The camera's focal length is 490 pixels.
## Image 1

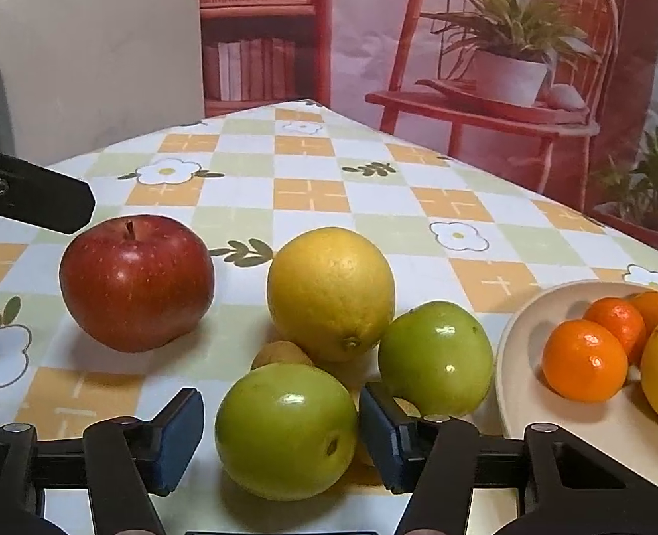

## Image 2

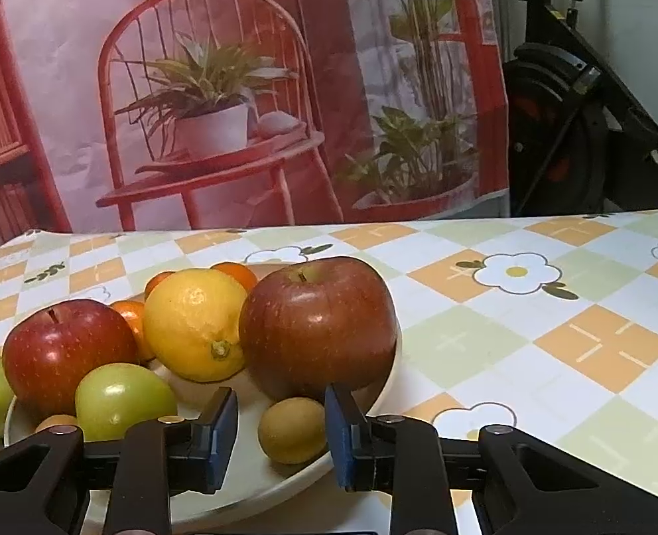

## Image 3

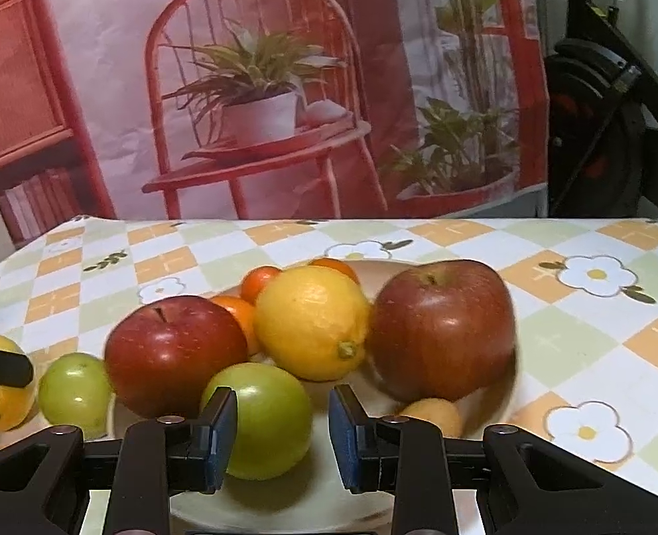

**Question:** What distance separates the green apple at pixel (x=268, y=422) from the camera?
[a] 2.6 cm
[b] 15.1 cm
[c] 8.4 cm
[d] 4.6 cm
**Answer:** b

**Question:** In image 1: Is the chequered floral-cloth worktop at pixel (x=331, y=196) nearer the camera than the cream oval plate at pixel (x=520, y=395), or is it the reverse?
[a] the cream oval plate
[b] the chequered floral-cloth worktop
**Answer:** a

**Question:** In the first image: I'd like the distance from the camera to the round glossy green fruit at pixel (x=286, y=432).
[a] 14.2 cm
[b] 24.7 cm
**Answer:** a

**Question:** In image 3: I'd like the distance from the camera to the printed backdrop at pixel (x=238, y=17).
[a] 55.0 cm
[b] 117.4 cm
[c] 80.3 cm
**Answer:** c

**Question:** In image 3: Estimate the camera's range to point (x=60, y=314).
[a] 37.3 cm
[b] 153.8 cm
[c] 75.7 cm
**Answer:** a

